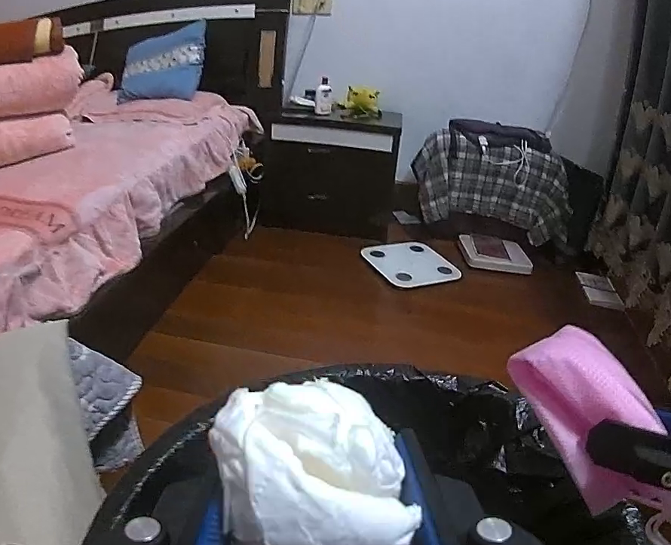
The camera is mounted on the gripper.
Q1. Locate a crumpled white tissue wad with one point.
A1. [315, 485]

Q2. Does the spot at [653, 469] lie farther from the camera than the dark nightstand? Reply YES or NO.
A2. NO

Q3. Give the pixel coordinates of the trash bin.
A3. [465, 401]

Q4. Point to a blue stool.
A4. No blue stool in view, so I can't say.

